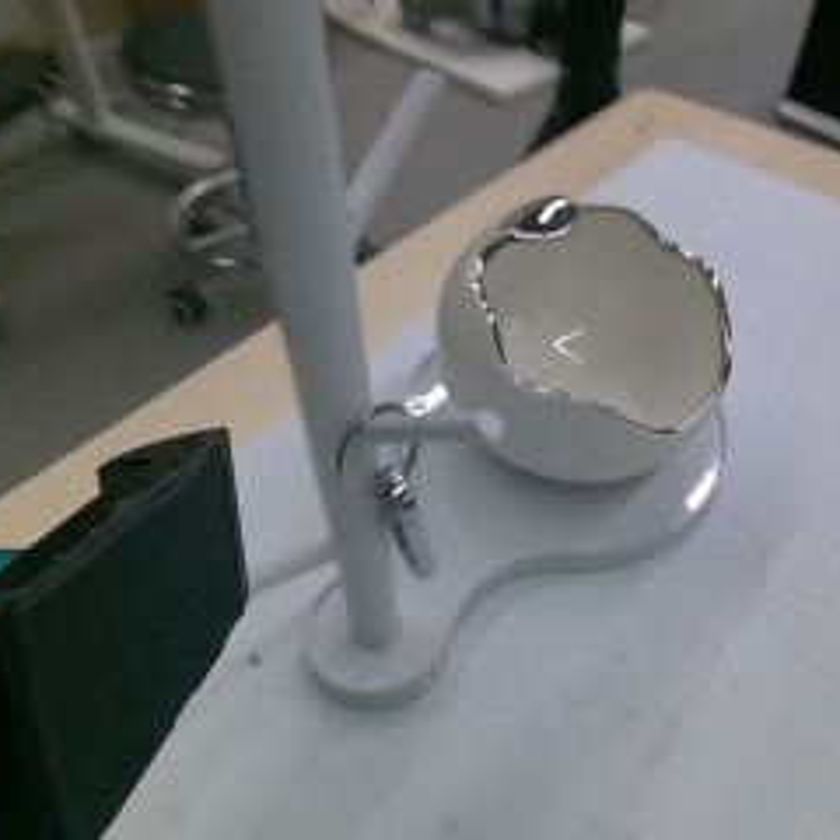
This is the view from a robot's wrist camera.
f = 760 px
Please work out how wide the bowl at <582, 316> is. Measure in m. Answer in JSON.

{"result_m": 0.12}

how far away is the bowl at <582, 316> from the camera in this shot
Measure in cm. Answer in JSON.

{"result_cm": 38}

